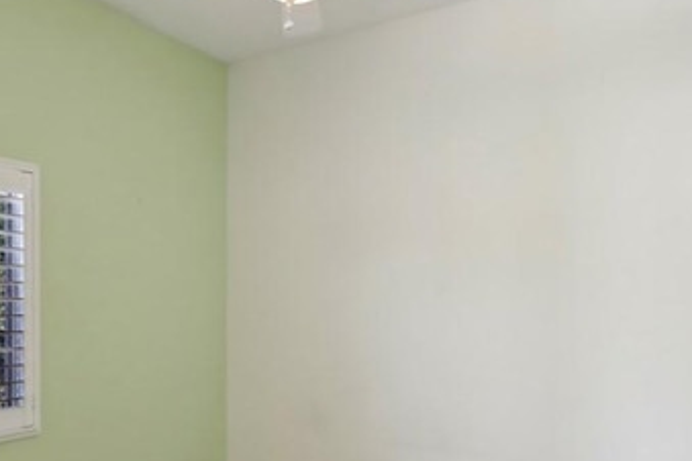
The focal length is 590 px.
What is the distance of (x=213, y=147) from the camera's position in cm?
388

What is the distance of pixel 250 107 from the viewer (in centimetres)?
392

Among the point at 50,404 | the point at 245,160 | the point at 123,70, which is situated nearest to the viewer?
the point at 50,404

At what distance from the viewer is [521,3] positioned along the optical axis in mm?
3187

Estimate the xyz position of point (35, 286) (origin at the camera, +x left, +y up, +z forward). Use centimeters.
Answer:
(147, -27, 267)

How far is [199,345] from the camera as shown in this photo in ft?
11.9

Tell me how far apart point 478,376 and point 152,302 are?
1860mm

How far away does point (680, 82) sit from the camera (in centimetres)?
280

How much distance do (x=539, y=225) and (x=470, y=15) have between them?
116 cm

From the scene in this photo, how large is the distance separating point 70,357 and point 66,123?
118cm

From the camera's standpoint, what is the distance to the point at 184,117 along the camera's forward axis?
12.1 ft

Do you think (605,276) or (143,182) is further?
(143,182)

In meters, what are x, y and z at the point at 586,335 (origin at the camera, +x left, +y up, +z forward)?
(-1.11, -0.51, 2.83)

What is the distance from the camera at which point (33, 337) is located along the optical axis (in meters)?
2.63

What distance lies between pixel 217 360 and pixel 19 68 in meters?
2.01

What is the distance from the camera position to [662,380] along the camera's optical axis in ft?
8.76

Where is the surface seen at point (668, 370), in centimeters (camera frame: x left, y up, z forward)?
(-139, -63, 266)

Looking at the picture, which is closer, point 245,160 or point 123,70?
point 123,70

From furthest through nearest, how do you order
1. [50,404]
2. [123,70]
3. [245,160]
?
1. [245,160]
2. [123,70]
3. [50,404]

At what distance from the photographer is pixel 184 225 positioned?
3.61 meters

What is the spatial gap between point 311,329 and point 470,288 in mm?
1002

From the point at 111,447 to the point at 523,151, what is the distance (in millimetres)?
2629

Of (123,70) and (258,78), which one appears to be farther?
(258,78)
